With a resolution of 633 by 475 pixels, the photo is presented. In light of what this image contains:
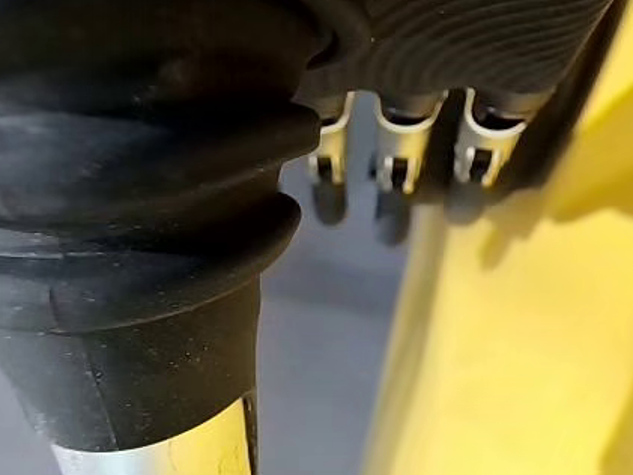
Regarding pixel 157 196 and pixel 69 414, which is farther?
pixel 69 414

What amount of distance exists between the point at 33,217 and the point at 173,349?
0.098ft

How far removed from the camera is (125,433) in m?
0.078

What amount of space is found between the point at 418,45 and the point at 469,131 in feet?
0.179

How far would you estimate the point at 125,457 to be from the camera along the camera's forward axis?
0.081 meters

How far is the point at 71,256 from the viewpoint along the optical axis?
62 mm

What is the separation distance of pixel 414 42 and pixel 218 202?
0.143 ft

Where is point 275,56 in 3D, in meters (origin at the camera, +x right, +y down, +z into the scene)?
(-0.005, -0.024, 0.063)

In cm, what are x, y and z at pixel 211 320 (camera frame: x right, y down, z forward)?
(-1.8, 1.4, 7.6)

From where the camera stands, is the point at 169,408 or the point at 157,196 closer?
the point at 157,196

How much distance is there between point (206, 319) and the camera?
7.5 centimetres

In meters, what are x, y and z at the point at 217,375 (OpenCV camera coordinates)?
(-0.018, 0.025, 0.082)

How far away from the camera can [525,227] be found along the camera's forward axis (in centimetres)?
15.9

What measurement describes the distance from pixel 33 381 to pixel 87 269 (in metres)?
0.028

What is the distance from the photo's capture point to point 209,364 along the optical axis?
80 millimetres

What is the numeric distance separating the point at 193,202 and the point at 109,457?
0.175 ft

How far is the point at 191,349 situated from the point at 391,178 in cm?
9.6

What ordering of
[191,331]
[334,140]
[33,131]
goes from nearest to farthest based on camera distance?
1. [33,131]
2. [191,331]
3. [334,140]

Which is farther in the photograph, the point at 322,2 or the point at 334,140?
the point at 334,140

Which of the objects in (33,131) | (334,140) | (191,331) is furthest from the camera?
(334,140)

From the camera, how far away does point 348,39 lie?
6.8 cm

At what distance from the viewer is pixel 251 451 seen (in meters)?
0.099

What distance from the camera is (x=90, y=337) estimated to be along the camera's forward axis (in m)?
0.068
